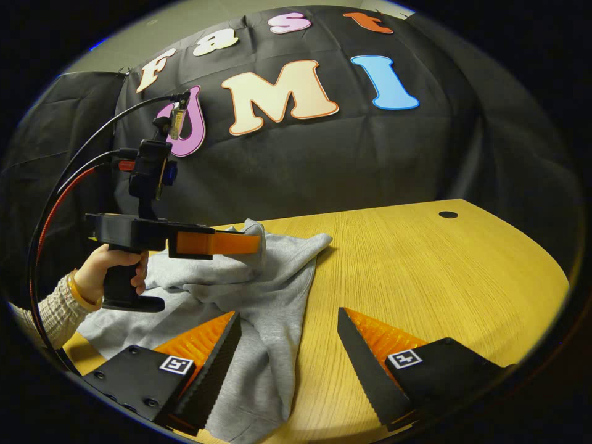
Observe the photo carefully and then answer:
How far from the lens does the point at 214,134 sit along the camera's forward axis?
624 millimetres

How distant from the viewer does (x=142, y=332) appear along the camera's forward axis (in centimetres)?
18.6

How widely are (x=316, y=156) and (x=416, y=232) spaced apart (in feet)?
1.29

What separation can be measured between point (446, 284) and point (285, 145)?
0.60 m

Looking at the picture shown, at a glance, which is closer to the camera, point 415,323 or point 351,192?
point 415,323

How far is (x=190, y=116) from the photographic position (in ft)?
1.97

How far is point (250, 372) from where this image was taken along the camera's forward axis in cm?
13.4

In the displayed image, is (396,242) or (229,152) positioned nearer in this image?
(396,242)

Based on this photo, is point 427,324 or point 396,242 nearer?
point 427,324

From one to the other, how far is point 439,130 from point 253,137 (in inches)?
25.59

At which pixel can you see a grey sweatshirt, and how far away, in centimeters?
(268, 289), 26.2 centimeters

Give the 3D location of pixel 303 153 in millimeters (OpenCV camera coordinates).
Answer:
(24, -249, 600)

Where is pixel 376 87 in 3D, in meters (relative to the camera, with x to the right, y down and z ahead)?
(0.271, -0.503, 0.463)

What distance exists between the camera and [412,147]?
0.52m

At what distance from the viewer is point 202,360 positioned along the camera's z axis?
68 millimetres

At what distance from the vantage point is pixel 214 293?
270 mm

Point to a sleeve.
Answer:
[254,228]

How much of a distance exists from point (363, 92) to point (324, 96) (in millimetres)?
133

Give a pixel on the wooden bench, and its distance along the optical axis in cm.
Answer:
(447, 271), 22.4 cm

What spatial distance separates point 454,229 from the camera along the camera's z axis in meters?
0.34
